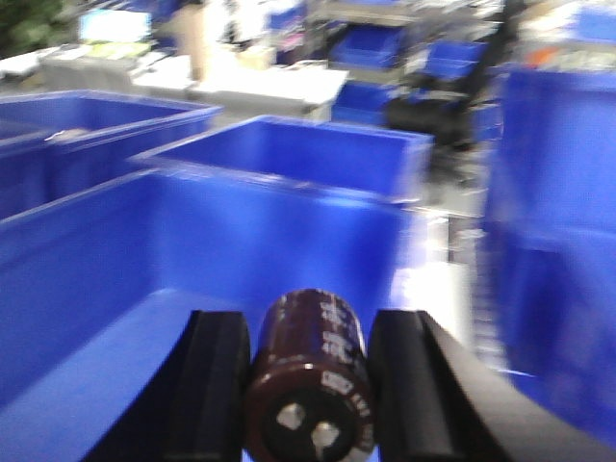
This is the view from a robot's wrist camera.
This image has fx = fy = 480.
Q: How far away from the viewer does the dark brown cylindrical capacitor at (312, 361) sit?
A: 0.104 m.
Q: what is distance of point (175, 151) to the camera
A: 0.652 m.
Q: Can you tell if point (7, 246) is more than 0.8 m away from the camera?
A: No.
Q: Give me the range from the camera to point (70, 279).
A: 0.442 m.
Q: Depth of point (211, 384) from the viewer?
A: 0.089 m.
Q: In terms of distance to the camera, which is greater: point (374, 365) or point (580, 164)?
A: Point (580, 164).
